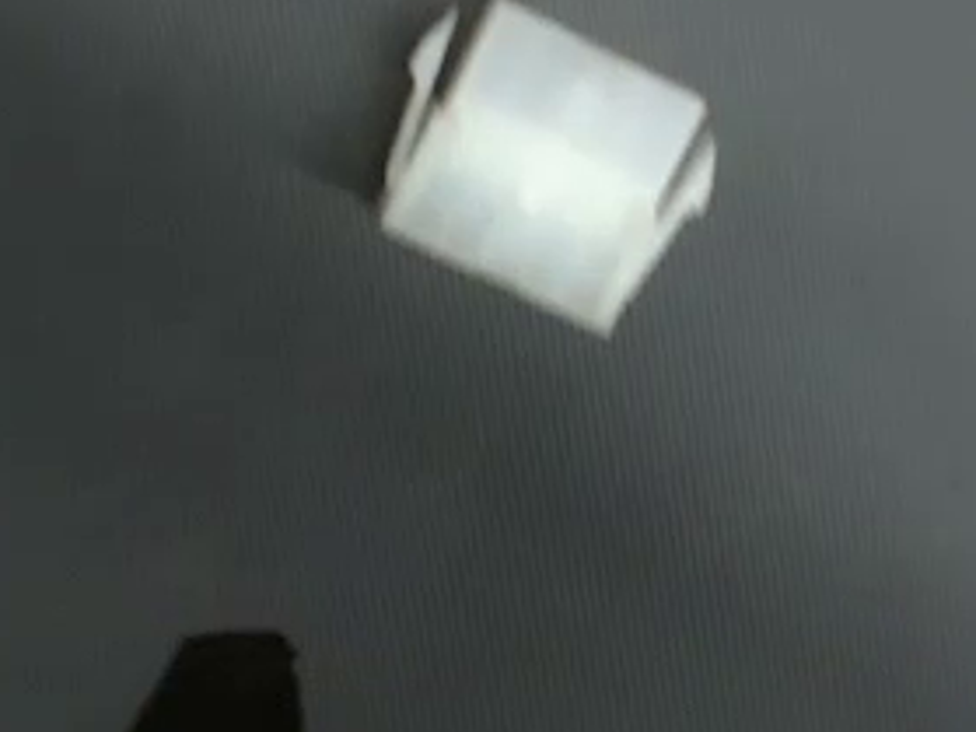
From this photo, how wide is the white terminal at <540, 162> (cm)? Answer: approx. 3.0 centimetres
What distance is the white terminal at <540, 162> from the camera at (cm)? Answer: approx. 21.2 centimetres
